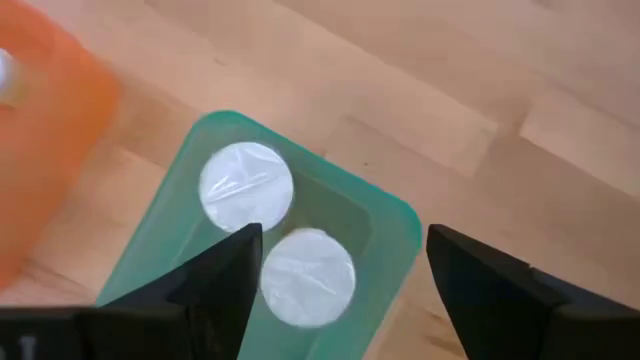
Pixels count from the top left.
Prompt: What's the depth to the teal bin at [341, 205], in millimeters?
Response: 225

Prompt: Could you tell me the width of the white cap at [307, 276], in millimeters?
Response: 44

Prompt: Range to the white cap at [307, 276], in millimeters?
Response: 153

